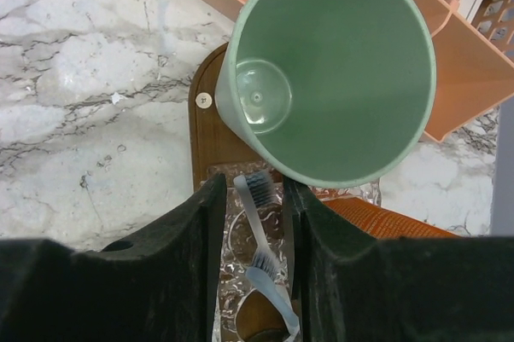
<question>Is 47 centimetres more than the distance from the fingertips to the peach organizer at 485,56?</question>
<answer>Yes.</answer>
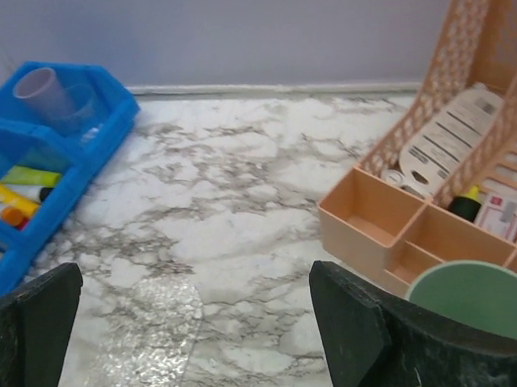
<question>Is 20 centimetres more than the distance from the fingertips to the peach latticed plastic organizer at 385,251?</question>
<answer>No.</answer>
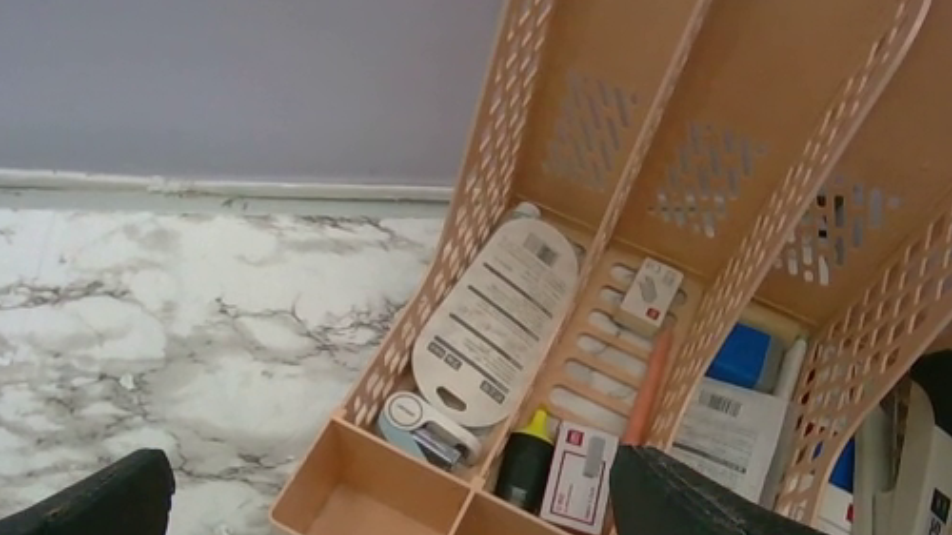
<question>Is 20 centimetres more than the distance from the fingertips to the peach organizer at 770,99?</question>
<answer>No.</answer>
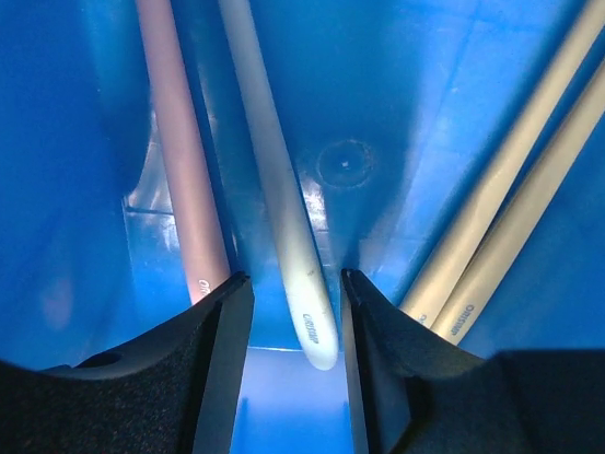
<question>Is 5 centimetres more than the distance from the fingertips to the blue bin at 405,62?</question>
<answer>No.</answer>
